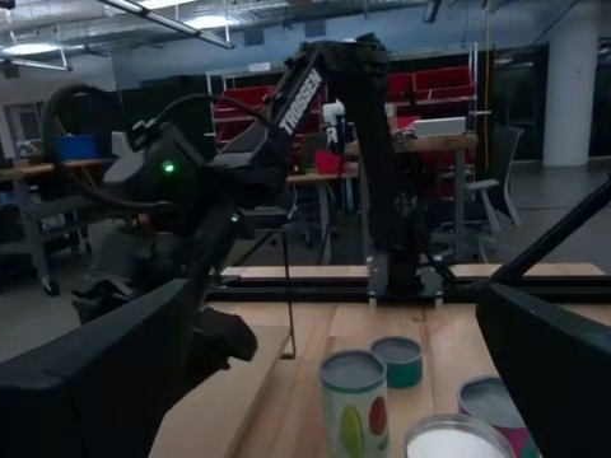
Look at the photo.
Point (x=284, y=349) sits 51cm from the camera.
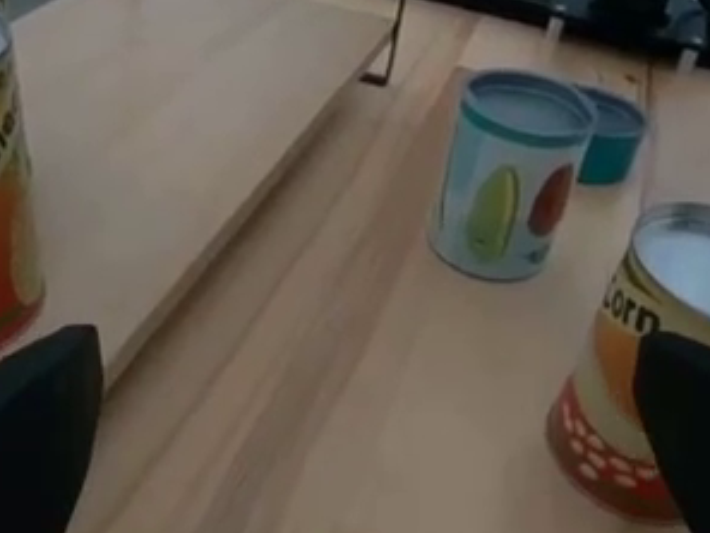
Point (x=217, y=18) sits 48cm from the camera.
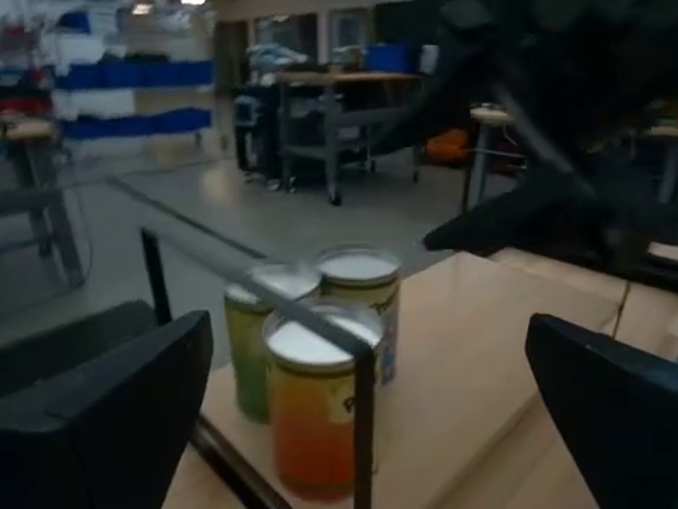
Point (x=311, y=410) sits 24cm from the camera.
